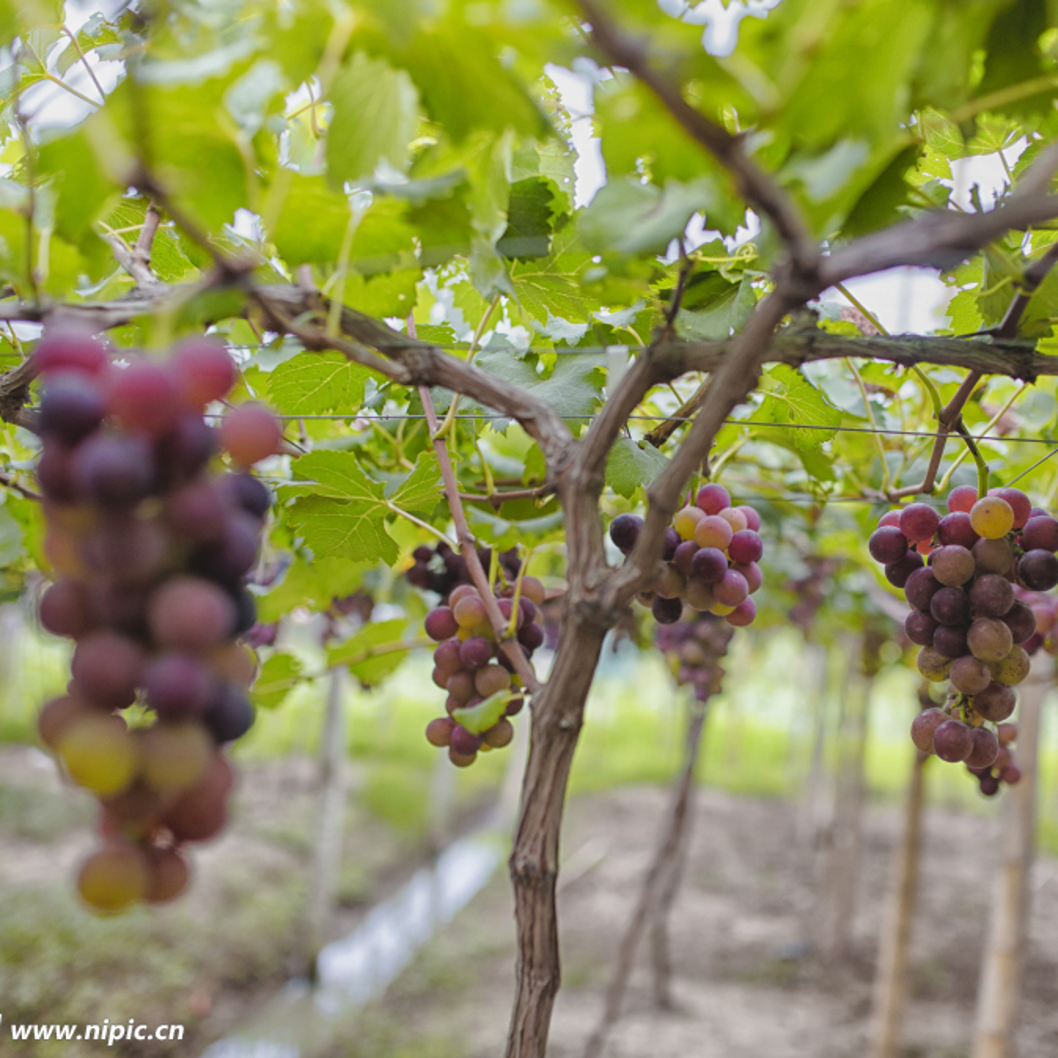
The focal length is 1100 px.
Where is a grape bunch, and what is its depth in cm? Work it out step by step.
Position in the image: (150, 595)
Edge pixels: (145, 359), (150, 900)
Size in the image = sqrt((150 - 145)**2 + (900 - 359)**2) = 541 px
Real size ~ 21.9 cm
Distance from the camera = focal length * real size / size in the image = 1100 * 21.9 / 541 = 44.5 cm
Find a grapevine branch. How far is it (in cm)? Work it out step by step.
Position in the image: (472, 547)
Edge pixels: (417, 390), (530, 690)
Size in the image = sqrt((530 - 417)**2 + (690 - 390)**2) = 321 px
Real size ~ 20.7 cm
Distance from the camera = focal length * real size / size in the image = 1100 * 20.7 / 321 = 70.9 cm
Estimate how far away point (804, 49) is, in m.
0.46
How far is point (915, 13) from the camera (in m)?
0.46
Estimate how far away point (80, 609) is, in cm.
45.5
